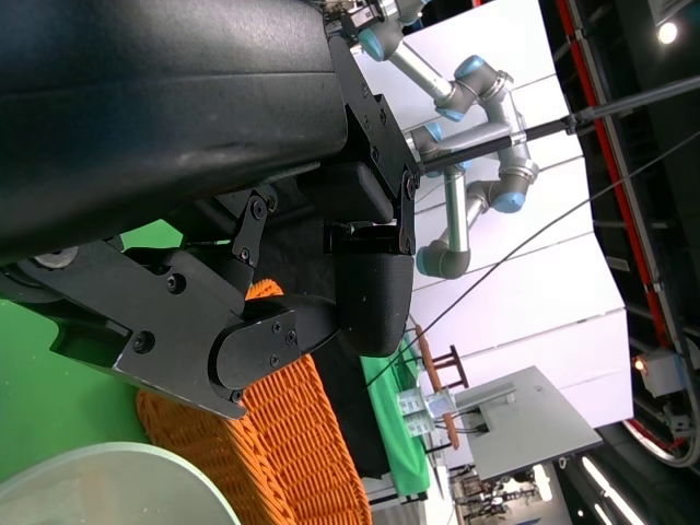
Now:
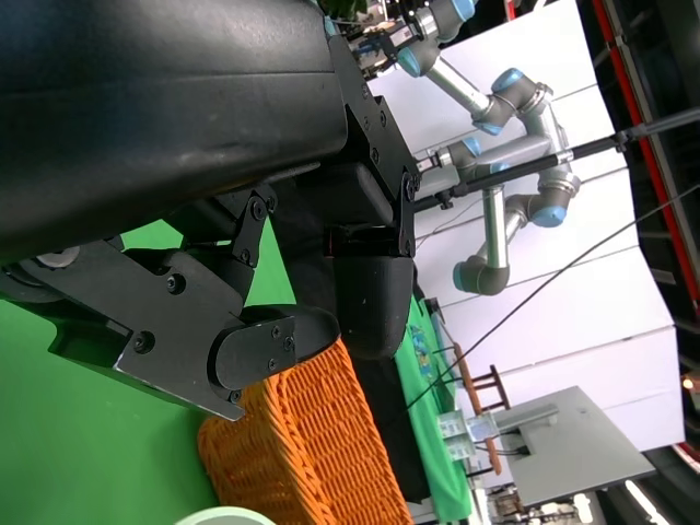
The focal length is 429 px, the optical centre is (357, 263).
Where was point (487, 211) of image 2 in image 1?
[448, 196]
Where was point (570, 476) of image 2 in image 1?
[524, 450]
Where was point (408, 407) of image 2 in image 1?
[367, 385]
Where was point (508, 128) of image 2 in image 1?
[469, 115]
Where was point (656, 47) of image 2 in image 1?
[613, 42]
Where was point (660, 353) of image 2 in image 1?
[611, 335]
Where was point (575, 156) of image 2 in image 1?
[528, 138]
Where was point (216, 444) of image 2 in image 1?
[154, 404]
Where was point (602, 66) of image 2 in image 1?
[562, 60]
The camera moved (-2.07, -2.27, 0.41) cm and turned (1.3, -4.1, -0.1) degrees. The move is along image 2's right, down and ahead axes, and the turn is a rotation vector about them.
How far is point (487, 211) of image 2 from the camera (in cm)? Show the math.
Match in image 1: (448, 196)
Lens distortion: small
Without the rotation = (448, 196) rotated by (-1.3, 4.1, 0.1) degrees = (480, 205)
Shift in x = 480 - 487 = -7 px, too small to triangulate
Depth by eye ≈ 143.4 cm
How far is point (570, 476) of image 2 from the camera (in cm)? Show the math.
Match in image 1: (524, 450)
Lens distortion: small
Without the rotation = (524, 450) rotated by (-1.3, 4.1, 0.1) degrees = (562, 468)
Shift in x = 562 - 570 = -8 px, too small to triangulate
Depth by eye ≈ 119.6 cm
